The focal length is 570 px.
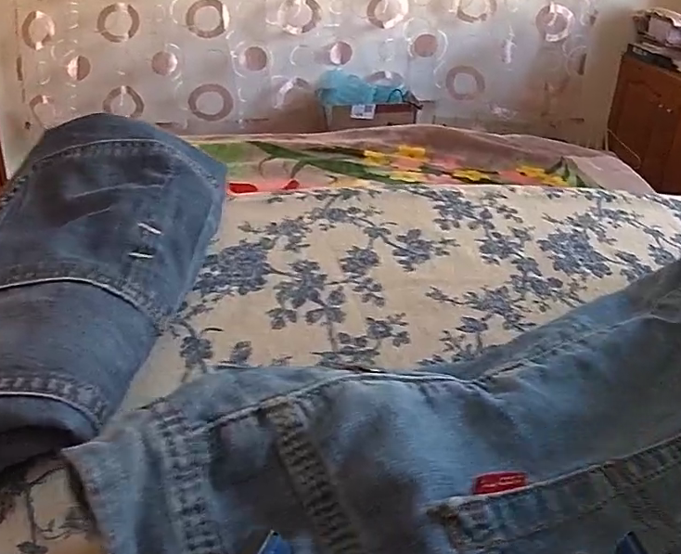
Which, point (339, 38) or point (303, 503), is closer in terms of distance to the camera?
point (303, 503)

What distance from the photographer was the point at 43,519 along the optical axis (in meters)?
0.196

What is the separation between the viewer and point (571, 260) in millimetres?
368

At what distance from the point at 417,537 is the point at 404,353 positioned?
14.4 centimetres

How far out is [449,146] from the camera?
1382 millimetres

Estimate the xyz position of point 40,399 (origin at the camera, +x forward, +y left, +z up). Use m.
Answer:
(0.191, 0.115, -0.039)

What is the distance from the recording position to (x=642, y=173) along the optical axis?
6.476 ft

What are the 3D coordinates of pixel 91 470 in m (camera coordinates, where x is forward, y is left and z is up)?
(0.135, 0.068, -0.047)

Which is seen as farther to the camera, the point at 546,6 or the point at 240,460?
the point at 546,6

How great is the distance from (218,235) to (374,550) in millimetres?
286

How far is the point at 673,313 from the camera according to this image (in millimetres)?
266

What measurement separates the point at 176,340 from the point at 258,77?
186.6 cm

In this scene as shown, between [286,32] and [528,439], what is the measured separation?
6.505 ft

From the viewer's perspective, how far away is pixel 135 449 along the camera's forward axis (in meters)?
0.146

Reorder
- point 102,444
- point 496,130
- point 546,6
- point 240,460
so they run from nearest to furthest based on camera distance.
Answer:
point 102,444
point 240,460
point 546,6
point 496,130

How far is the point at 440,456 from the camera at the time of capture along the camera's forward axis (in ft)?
0.555

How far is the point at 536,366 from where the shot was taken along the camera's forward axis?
23.0cm

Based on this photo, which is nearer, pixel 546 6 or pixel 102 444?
pixel 102 444

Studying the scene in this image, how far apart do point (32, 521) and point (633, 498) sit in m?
0.233

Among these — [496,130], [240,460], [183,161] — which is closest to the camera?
[240,460]

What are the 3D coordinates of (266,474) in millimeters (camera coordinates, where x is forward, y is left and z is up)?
(165, 24, -58)

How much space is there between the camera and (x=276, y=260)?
0.360 metres

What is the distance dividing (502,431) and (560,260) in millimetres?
207
